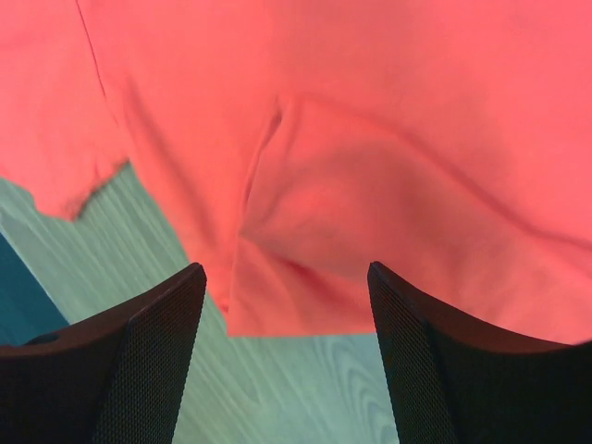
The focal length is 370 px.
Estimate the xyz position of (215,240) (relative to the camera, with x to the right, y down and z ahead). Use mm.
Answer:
(-46, 9, 206)

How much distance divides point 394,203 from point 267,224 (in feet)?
0.20

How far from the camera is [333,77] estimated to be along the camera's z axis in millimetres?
156

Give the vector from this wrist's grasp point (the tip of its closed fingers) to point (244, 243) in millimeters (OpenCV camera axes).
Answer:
(-24, -9, 51)

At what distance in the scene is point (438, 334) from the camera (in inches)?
3.03

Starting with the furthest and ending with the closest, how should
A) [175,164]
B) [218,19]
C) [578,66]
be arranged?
[175,164]
[218,19]
[578,66]

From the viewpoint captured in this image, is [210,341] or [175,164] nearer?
[175,164]

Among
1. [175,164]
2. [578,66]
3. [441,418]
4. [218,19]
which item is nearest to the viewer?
[441,418]

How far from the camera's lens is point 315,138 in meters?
0.17

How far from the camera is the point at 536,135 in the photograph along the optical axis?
145mm

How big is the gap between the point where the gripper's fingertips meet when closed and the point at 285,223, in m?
0.04

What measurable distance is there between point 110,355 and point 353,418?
0.646 feet

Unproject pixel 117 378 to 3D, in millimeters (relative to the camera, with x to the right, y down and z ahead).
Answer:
(-40, 34, 80)

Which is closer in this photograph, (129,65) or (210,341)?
(129,65)

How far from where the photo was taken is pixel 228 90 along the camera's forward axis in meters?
0.17

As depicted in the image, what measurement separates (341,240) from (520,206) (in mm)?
80

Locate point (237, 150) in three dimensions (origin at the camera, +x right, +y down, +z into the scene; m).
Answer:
(-0.030, -0.037, 0.181)

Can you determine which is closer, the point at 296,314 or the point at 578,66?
the point at 578,66

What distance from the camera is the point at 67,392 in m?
0.06

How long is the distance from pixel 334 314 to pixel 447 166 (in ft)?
0.33

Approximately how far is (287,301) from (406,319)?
0.12 m

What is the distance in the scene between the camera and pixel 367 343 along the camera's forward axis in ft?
0.68

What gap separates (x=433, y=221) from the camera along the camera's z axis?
17.0cm

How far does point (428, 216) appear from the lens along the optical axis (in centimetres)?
16.9

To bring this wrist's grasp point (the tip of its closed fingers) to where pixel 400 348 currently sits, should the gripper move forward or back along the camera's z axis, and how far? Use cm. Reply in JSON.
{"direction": "back", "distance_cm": 4.3}

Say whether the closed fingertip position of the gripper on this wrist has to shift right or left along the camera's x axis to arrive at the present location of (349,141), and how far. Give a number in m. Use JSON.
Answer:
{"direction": "right", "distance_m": 0.028}

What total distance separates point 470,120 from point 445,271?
0.235ft
